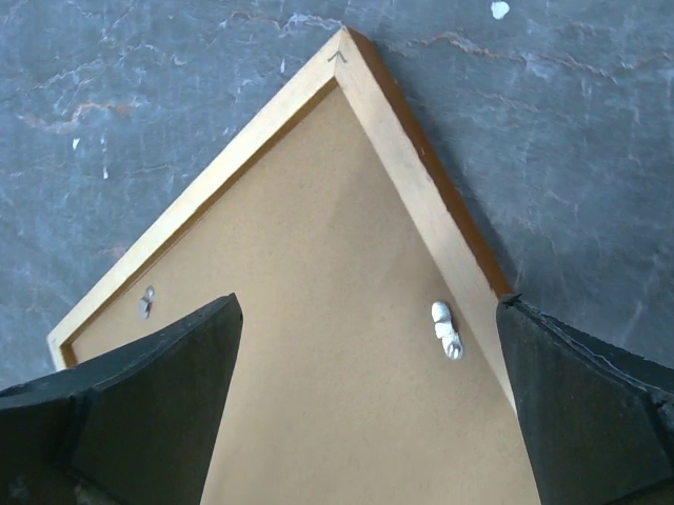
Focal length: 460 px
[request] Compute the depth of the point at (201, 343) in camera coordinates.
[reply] 11.7 cm
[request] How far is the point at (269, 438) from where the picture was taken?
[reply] 24.7 cm
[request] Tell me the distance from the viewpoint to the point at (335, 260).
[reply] 21.1 cm
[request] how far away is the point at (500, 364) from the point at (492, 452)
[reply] 4.2 cm
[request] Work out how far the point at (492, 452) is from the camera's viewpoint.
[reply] 17.8 cm
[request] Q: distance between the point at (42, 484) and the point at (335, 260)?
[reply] 15.3 cm
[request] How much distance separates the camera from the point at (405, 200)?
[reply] 18.0 cm
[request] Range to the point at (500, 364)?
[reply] 16.3 cm
